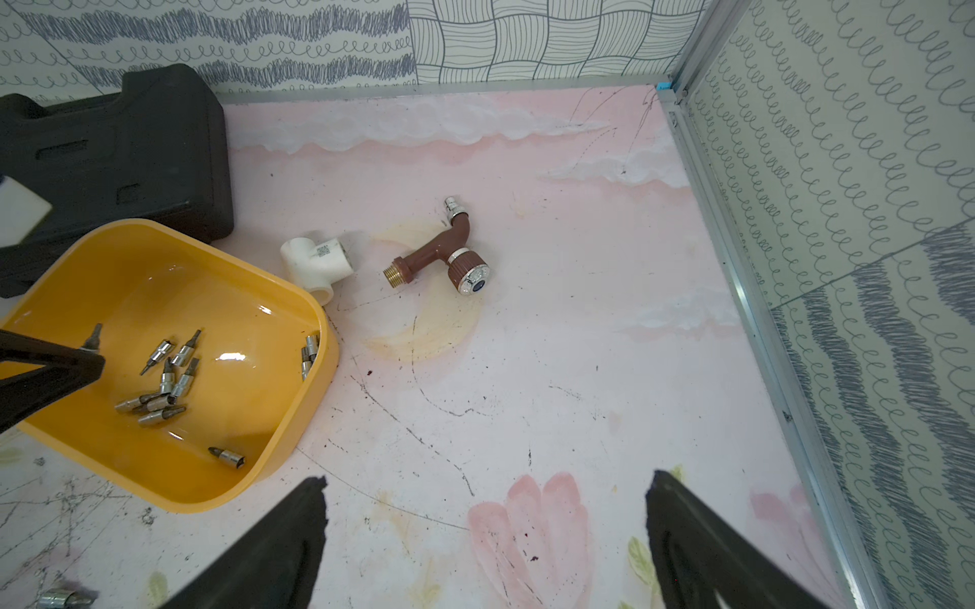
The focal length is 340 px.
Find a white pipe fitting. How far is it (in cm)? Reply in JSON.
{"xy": [320, 267], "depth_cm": 32.8}
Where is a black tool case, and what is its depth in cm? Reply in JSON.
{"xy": [123, 155], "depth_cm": 32.6}
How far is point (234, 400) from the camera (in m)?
0.312
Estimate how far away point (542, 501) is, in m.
0.298
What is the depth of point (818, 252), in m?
0.359
